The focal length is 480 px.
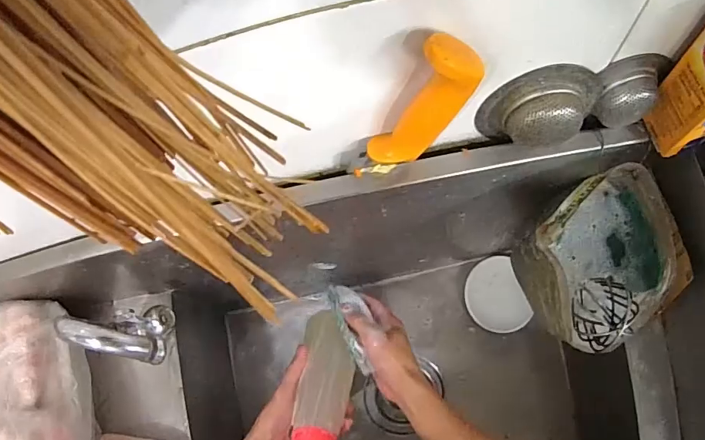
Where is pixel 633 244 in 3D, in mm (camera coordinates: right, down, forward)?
(285, 18, 421)

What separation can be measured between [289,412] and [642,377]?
412 mm

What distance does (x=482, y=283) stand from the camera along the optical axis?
2.232ft

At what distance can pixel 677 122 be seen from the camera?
33.1 centimetres

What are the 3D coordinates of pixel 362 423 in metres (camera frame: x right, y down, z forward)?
(0.019, 0.291, 0.646)

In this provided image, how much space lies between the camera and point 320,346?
20.91 inches

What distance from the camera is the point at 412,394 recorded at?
19.03 inches

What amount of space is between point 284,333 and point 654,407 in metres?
0.52

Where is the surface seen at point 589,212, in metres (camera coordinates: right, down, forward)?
(0.238, -0.012, 0.438)

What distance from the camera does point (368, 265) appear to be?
2.101ft

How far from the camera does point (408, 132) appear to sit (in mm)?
323

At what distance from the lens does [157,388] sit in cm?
47.5

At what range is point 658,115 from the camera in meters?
0.35

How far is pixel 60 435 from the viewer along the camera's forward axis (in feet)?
1.19
